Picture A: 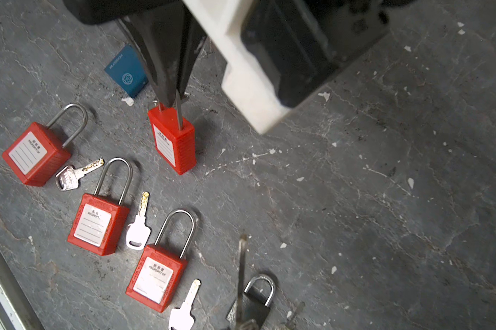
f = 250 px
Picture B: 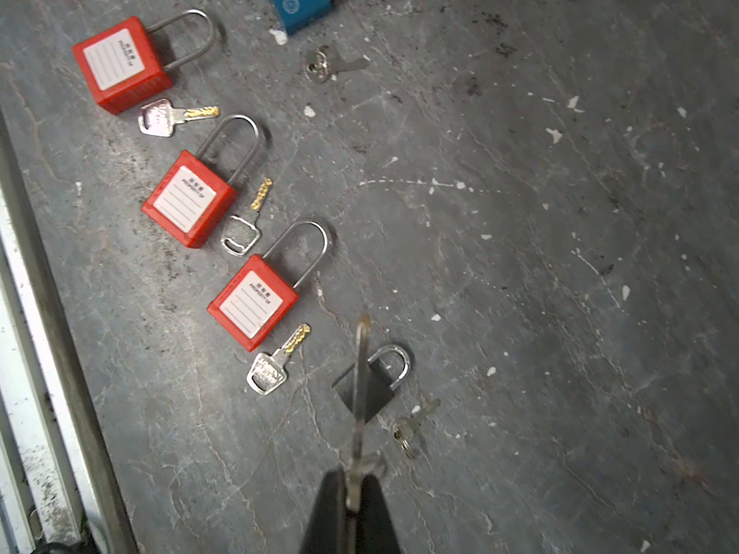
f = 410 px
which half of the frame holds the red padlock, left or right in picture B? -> Left
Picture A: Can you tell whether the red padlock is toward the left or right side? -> Left
